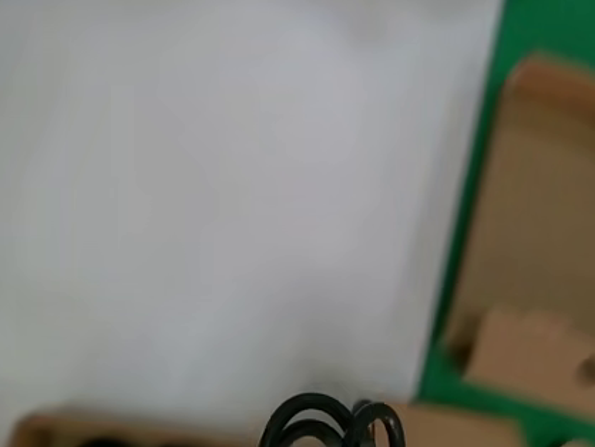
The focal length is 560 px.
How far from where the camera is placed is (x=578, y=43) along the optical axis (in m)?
0.503

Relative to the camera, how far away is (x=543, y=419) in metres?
0.407

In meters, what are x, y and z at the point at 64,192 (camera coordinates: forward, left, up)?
(0.415, 0.170, 0.022)

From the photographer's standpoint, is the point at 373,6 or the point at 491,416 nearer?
the point at 491,416

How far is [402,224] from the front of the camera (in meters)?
0.439

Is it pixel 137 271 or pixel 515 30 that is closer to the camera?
pixel 137 271

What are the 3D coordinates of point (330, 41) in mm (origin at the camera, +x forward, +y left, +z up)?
(475, -28, 152)

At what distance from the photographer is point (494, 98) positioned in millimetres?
479

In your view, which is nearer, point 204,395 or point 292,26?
point 204,395

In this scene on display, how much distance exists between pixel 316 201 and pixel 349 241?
0.040 meters

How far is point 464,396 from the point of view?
40.8 centimetres

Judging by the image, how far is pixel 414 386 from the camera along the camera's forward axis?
1.332 feet

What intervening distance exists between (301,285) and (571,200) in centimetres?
24.2

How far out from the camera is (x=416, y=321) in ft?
1.374

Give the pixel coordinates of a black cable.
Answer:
[330,423]

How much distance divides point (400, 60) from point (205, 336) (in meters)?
0.280

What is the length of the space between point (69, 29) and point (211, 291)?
0.779 feet

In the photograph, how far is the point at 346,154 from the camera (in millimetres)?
449
